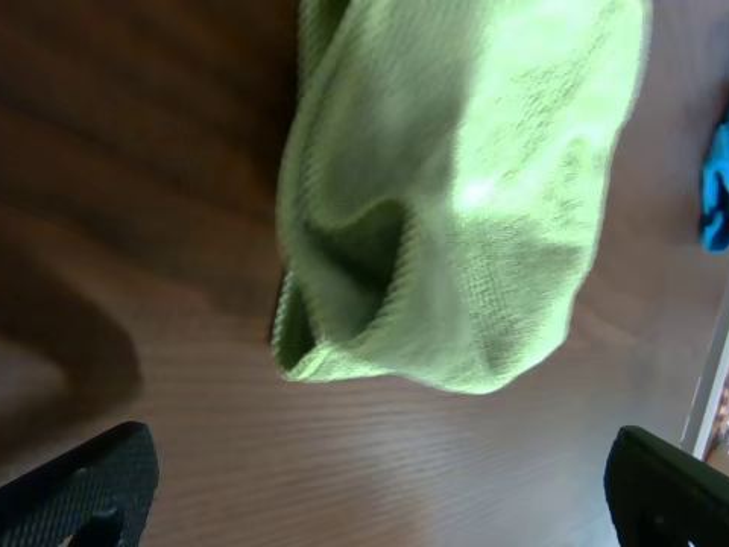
gripper tip distance to the cloth located at (465, 104) (cm) ... 8
